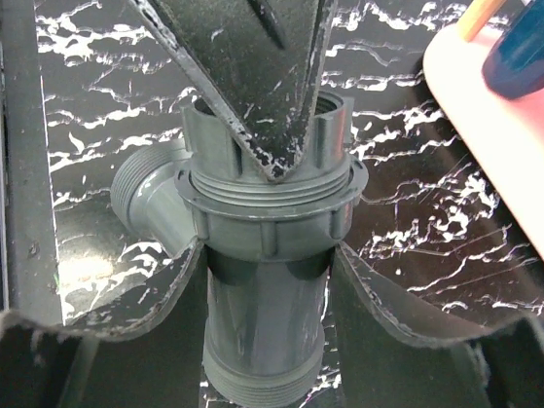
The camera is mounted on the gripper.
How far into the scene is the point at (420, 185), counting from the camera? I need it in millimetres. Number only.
411
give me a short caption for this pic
gray pipe fitting between gripper fingers
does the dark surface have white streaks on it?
yes, it does
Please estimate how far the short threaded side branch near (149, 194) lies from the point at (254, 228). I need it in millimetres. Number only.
84
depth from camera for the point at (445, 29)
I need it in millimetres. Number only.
480
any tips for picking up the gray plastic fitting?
grip it around the smooth straight section and avoid squeezing the threads.
